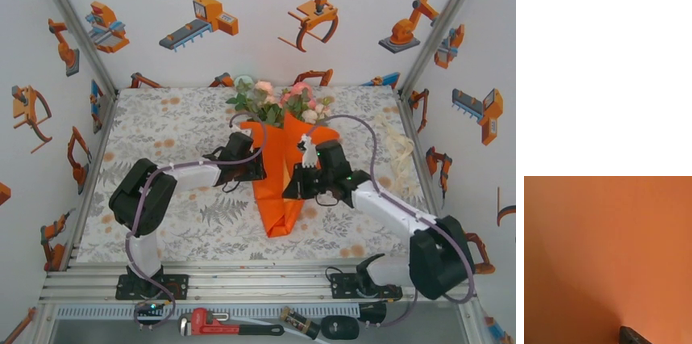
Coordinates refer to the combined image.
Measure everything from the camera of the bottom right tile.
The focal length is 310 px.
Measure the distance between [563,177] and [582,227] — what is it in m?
0.024

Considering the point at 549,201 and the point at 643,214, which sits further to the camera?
the point at 643,214

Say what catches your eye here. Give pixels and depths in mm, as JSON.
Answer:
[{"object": "rolled paper", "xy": [644, 219], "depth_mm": 164}]

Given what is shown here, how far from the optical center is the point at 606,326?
0.160 m

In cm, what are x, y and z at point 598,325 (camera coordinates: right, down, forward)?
(-0.5, 3.4, 15.8)

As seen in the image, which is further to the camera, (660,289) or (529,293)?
(660,289)

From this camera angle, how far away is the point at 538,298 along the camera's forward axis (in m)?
0.146

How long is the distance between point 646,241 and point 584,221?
3.6cm

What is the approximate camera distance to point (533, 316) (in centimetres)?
14.7

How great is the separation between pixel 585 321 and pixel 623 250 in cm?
4.0

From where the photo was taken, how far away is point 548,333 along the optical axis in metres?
0.151

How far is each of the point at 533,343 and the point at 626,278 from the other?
0.057 m

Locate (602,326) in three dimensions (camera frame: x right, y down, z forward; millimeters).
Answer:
(-3, 34, 159)

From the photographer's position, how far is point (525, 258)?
0.141 meters

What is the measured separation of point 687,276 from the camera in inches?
7.15

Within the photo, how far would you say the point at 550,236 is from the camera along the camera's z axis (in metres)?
0.143

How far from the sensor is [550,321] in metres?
0.150

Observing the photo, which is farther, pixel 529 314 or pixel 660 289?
pixel 660 289
